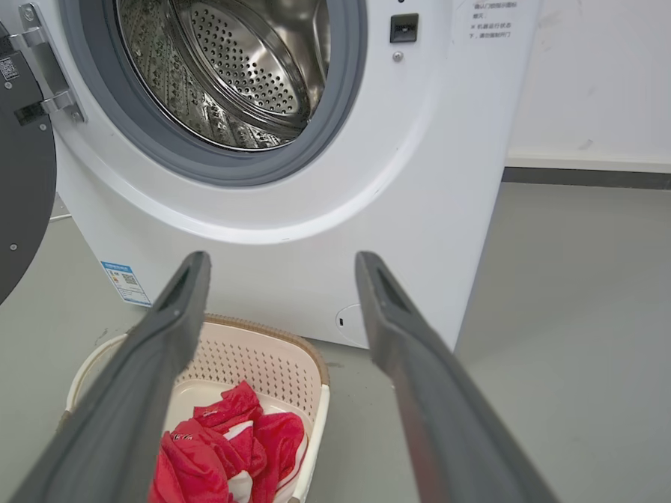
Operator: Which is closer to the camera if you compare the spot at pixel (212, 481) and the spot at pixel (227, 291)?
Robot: the spot at pixel (212, 481)
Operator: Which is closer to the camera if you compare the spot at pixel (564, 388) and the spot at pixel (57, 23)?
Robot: the spot at pixel (57, 23)
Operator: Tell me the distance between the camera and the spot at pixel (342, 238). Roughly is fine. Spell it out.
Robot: four hundred sixty-six millimetres
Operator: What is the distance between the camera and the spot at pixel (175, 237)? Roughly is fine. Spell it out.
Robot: five hundred twenty-eight millimetres
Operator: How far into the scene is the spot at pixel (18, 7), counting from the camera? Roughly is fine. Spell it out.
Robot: three hundred fifty-nine millimetres
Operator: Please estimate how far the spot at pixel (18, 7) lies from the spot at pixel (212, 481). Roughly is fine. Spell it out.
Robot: five hundred seventy millimetres
